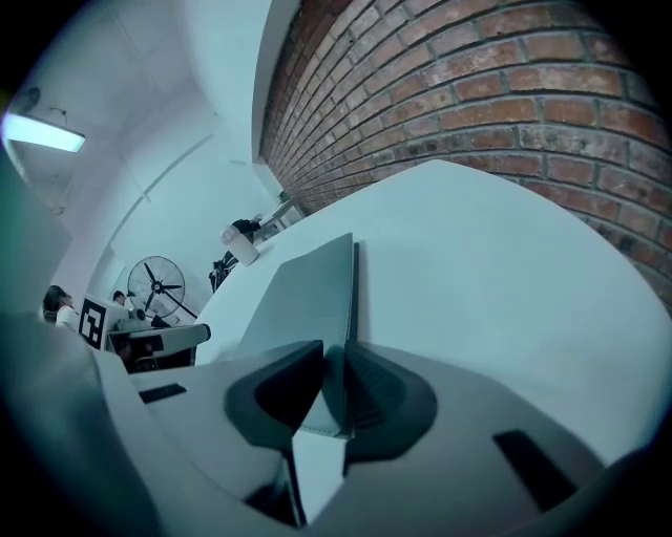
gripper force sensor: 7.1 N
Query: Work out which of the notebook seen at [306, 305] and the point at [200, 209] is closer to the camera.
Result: The notebook seen at [306, 305]
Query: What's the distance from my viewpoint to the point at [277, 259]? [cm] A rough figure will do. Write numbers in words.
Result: Thirty-six centimetres
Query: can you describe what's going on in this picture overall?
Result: a two-fingered gripper is reaching over a white table towards a flat grey notebook or folder. there's a red brick wall on one side, and a white room with a big fan, some equipment and people in the background. the view is through a very wide fisheye lens.
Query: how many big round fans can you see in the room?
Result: just one
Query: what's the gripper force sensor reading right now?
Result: 7.1 N
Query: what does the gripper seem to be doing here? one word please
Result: grasping
